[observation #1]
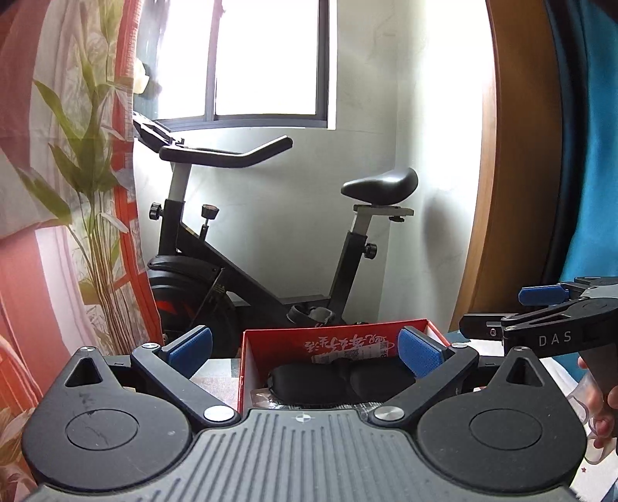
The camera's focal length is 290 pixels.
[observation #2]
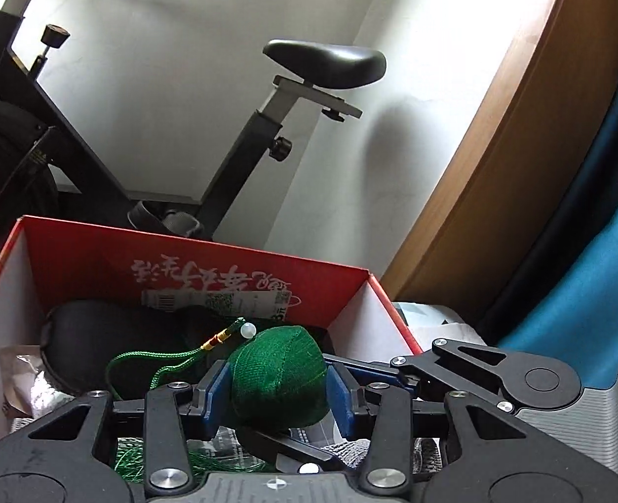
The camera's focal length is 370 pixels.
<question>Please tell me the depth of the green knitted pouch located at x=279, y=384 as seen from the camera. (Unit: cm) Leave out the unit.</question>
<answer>13.4</answer>
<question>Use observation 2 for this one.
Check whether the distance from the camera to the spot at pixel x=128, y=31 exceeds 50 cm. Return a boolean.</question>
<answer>True</answer>
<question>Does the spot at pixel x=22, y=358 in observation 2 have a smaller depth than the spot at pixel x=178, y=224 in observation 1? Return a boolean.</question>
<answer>True</answer>
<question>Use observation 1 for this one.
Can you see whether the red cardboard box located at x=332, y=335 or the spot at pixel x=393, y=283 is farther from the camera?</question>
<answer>spot at pixel x=393, y=283</answer>
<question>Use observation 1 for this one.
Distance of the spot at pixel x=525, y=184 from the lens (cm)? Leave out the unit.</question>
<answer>57.1</answer>
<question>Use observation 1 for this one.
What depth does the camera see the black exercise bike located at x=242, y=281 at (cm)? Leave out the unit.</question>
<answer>91.2</answer>
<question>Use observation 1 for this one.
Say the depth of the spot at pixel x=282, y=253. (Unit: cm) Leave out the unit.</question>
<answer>119.7</answer>
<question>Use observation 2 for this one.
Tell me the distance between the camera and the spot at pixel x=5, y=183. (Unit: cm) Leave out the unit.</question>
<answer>53.5</answer>
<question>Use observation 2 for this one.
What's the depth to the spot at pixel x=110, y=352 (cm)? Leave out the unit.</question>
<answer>19.4</answer>
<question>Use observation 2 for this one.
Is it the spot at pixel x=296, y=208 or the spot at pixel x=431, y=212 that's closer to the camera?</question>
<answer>spot at pixel x=431, y=212</answer>
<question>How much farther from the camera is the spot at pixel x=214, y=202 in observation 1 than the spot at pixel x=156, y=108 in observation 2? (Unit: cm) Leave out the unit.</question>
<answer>22.4</answer>
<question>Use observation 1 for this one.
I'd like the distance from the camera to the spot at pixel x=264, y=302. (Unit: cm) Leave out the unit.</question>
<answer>94.2</answer>
